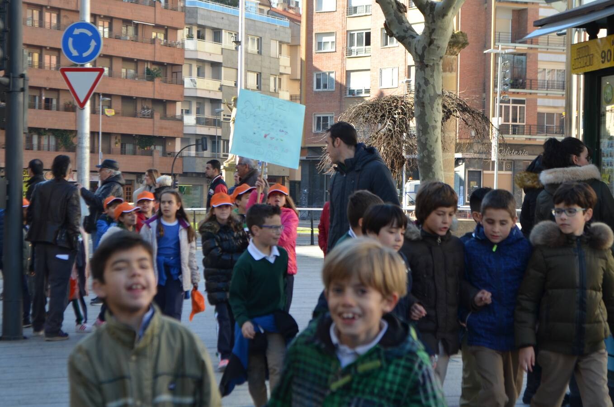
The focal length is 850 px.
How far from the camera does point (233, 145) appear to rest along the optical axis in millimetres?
9000

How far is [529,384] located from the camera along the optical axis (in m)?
6.67

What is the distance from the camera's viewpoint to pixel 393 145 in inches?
775

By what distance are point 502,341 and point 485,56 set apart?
5496 cm

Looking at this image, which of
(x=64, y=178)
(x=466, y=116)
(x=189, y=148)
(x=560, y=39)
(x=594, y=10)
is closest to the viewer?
(x=594, y=10)

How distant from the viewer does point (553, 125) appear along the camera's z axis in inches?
2410

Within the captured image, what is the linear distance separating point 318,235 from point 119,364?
5669mm

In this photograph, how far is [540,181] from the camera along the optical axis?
6379 millimetres

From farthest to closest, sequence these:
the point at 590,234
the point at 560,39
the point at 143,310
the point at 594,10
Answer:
the point at 560,39 > the point at 594,10 > the point at 590,234 > the point at 143,310

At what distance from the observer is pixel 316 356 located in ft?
9.45

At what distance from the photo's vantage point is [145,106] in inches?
2894

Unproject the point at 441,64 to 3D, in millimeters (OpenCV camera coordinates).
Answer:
(1522, -1574, 9680)

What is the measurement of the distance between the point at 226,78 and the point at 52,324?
69280 millimetres

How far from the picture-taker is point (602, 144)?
26.5ft

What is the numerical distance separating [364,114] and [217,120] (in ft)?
192

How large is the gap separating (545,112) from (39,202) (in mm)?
56333

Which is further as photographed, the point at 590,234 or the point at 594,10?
the point at 594,10

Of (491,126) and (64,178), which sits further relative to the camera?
(491,126)

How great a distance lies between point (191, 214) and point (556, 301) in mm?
21873

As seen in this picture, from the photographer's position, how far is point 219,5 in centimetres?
7825

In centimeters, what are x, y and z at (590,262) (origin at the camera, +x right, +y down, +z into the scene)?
(170, 36, 512)

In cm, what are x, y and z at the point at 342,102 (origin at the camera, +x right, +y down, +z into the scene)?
(268, -750, 6359)

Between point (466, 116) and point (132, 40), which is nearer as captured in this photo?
point (466, 116)
